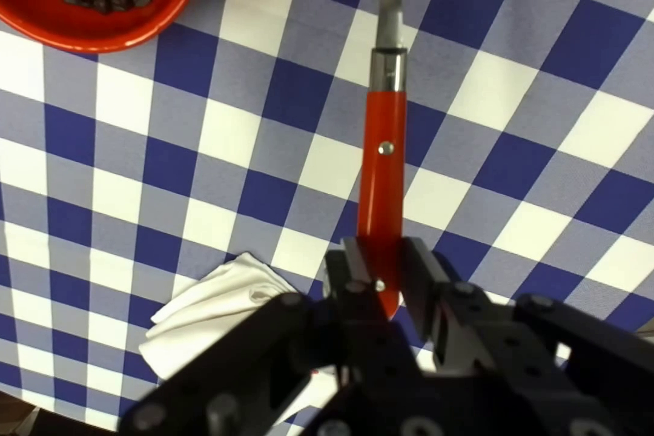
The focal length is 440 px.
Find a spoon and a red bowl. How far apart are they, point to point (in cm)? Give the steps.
Spoon: at (382, 163), depth ≈ 16.0 cm
Red bowl: at (87, 37), depth ≈ 25.8 cm
Difference in the image plane ≈ 17.4 cm
Depth difference = 25.8 - 16.0 = 9.8 cm
Total distance = √(difference in the image plane² + depth difference²) = √(17.4² + 9.8²) = 20.0 cm
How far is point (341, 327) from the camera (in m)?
0.109
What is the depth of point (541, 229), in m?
0.343
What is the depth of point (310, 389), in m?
0.450
